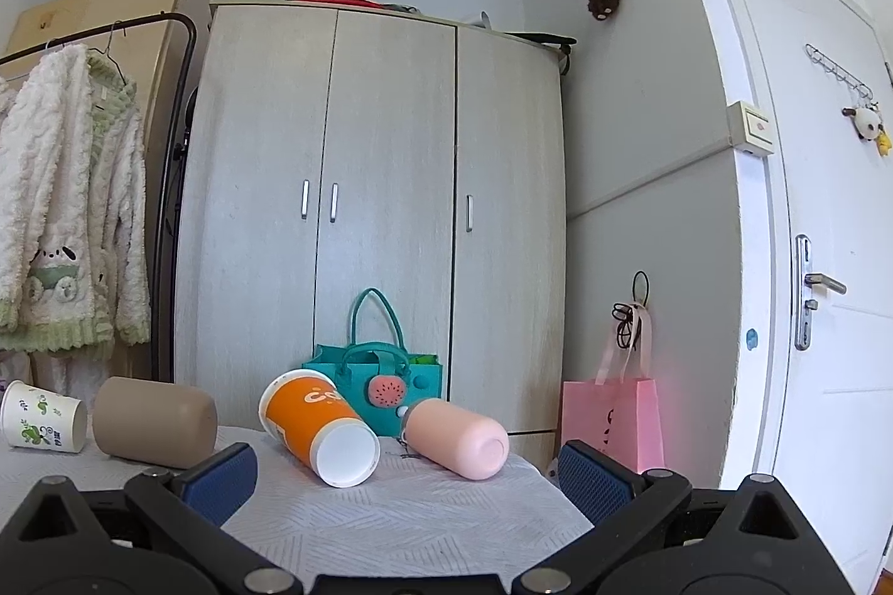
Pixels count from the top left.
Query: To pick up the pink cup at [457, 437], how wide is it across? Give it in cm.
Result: 5.6 centimetres.
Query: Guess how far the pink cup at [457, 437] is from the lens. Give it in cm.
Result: 41.0 centimetres.
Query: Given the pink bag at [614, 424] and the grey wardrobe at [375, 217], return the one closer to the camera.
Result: The pink bag.
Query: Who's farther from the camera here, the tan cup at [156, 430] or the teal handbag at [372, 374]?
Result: The teal handbag.
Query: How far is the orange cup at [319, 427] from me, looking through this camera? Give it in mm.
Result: 378 millimetres.
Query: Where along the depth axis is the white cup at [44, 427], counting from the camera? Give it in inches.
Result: 13.0 inches.
